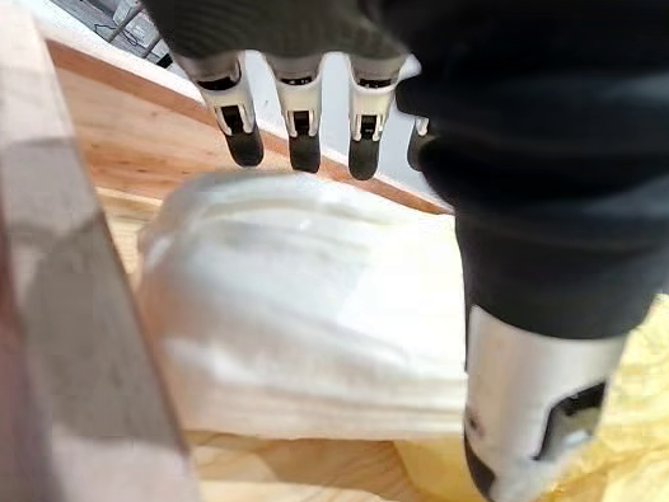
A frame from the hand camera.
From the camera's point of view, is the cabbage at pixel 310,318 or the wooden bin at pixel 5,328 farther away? cabbage
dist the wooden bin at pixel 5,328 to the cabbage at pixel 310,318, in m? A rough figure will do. 0.08
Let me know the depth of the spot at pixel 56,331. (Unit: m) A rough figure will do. 0.06
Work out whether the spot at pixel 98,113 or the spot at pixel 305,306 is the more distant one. spot at pixel 98,113
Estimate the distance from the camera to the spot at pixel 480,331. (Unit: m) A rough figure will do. 0.07
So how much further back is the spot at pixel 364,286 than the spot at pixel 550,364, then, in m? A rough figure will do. 0.08
